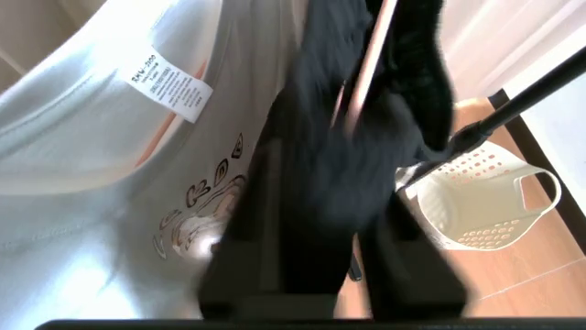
camera-to-point <59, 27> distance - 0.493 meters.
